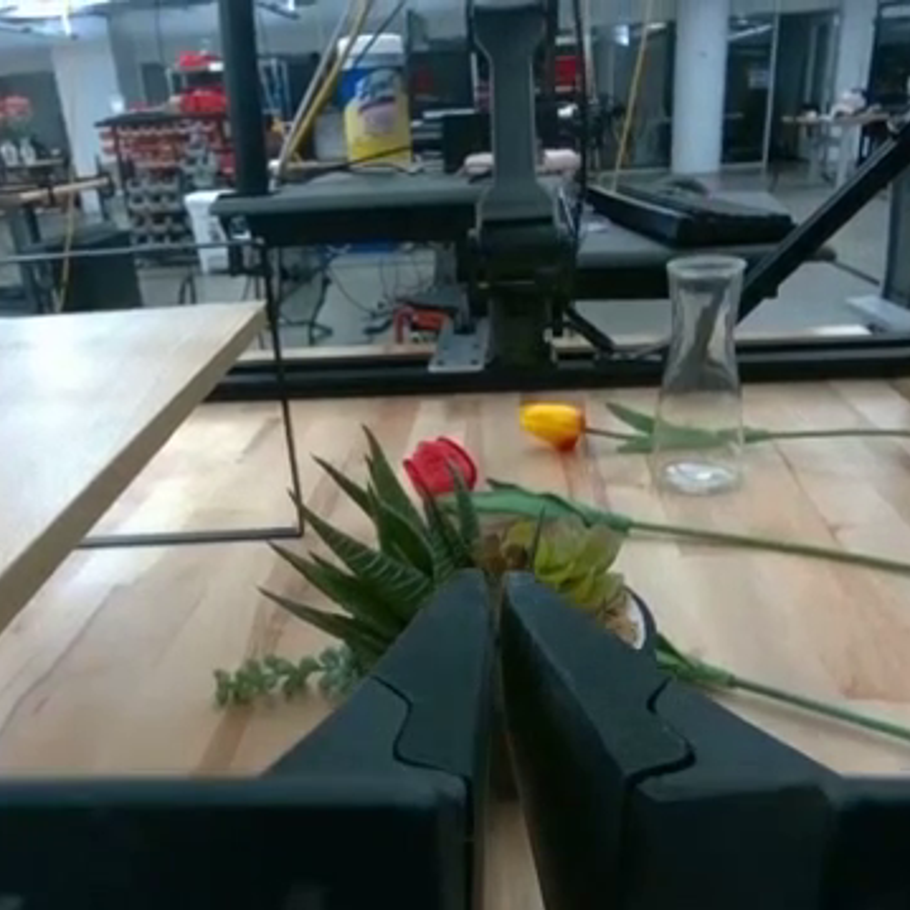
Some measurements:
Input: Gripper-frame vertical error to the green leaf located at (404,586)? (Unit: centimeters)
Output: Move 8.7 cm down.
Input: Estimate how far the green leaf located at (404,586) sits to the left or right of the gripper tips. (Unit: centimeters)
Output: It's 1.7 cm to the left.
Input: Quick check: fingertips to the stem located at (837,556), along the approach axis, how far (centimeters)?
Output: Around 32.8 cm to go.
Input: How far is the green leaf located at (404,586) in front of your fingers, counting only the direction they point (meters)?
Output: The green leaf located at (404,586): 0.167 m.
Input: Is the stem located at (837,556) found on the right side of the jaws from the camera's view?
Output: Yes.
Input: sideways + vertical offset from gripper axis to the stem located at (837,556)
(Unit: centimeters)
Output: Move the gripper 22.9 cm to the right and 15.5 cm down.
